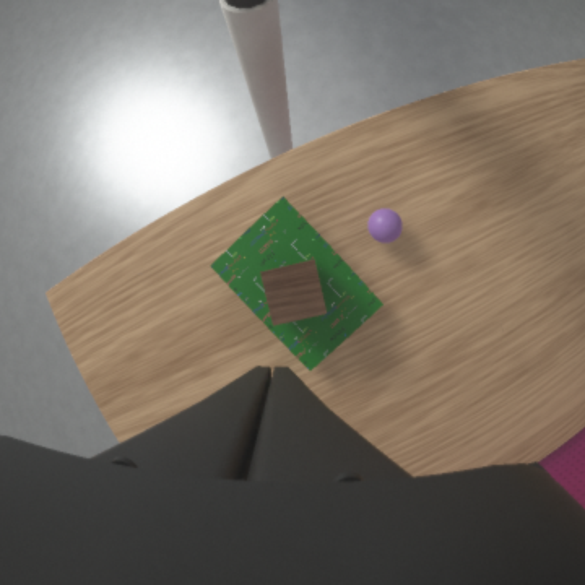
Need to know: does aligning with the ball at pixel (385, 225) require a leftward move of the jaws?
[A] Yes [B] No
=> B
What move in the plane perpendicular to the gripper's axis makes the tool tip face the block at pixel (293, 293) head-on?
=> right 0.3 cm, then up 0.5 cm
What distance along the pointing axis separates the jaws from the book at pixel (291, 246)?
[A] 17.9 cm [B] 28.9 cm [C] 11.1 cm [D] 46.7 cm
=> B
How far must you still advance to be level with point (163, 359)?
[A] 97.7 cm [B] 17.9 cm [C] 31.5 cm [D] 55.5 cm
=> C
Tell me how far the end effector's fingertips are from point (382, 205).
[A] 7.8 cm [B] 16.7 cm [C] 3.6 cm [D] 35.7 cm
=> D
